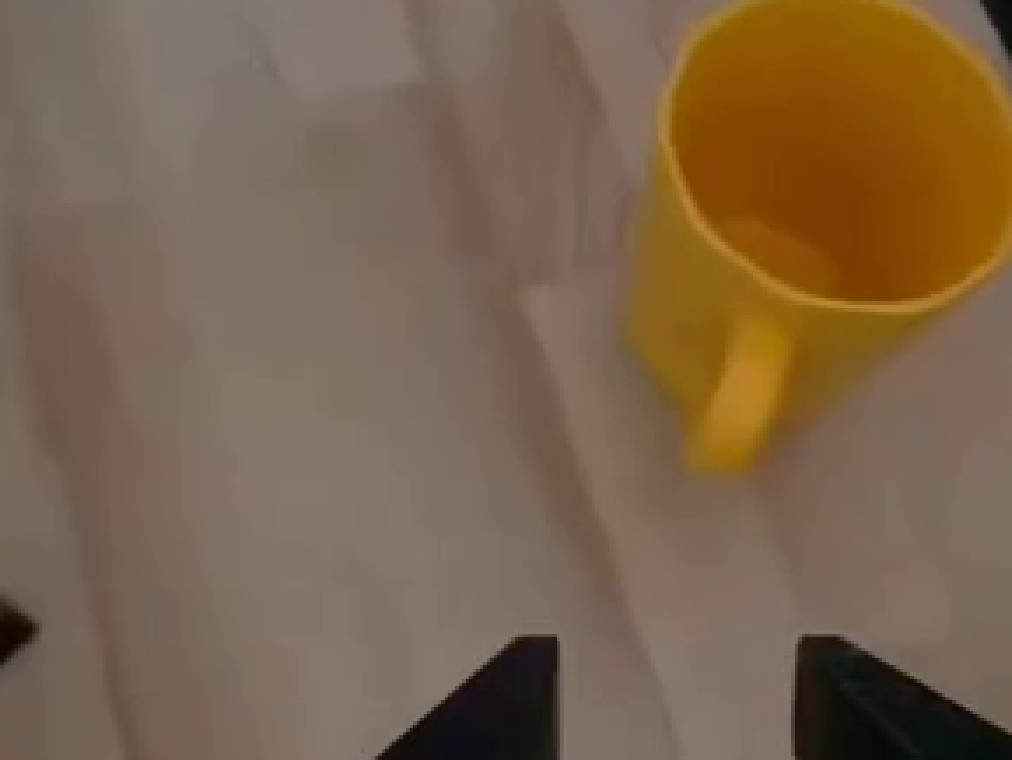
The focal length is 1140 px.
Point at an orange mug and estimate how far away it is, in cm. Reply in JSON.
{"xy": [845, 162], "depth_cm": 31.4}
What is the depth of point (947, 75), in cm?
27.6
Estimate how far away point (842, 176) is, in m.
0.319
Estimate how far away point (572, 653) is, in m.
0.310
